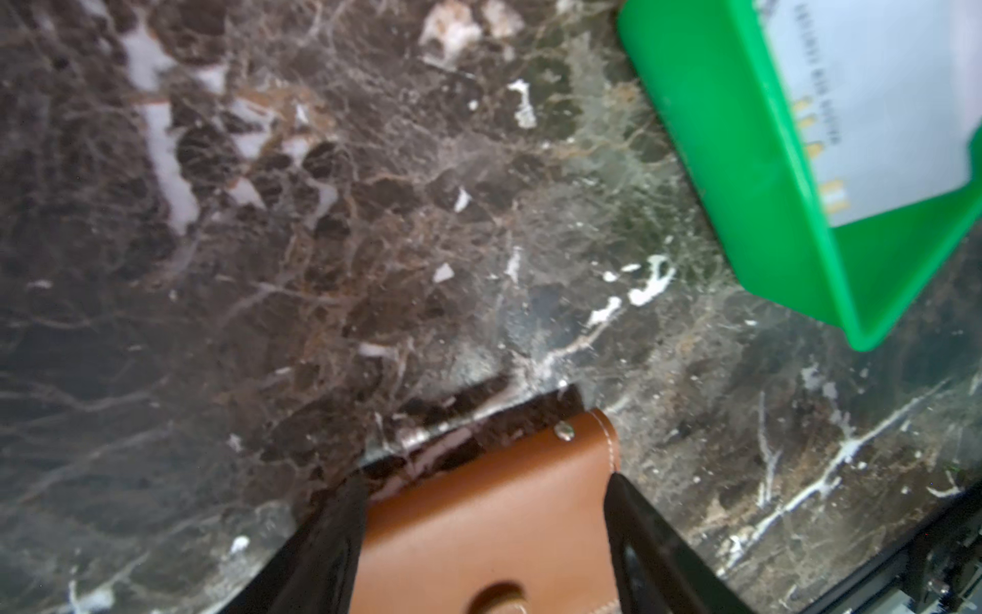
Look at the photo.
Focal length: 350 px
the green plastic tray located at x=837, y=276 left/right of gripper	right
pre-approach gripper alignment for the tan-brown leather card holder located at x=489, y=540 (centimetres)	0.3 to the right and 2.2 down
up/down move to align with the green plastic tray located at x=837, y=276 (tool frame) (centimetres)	5.0 up
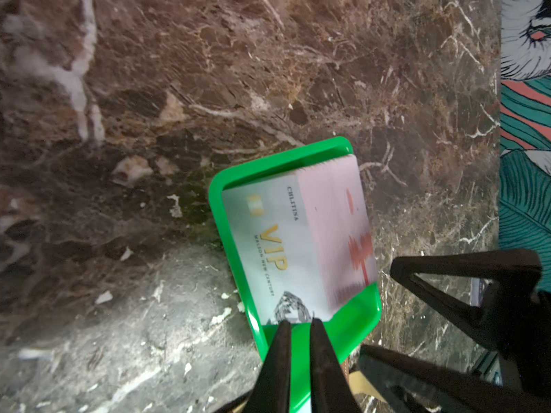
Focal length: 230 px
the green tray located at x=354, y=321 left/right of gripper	right
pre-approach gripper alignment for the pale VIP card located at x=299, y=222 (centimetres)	0.2 to the right and 2.0 up
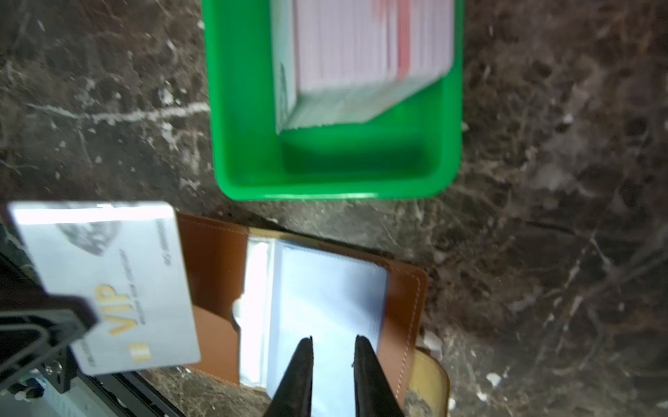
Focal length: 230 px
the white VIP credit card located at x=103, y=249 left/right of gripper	left
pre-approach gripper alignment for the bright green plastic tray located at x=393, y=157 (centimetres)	3.2 to the right and 6.0 up
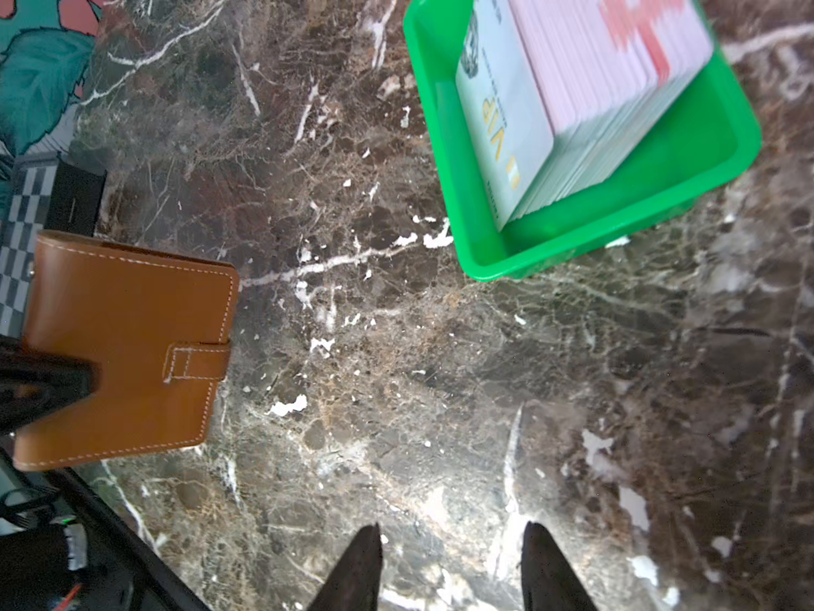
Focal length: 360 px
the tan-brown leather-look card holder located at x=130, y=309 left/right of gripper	left
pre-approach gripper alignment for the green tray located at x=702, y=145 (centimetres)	8.7 to the right and 8.7 up
